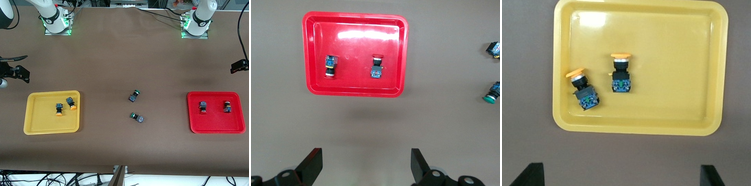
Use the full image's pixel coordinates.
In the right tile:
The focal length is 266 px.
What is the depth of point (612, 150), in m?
0.556
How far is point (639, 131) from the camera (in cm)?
53.5
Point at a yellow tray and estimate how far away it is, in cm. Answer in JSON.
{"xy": [674, 45], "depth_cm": 54.2}
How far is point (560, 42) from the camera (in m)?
0.511
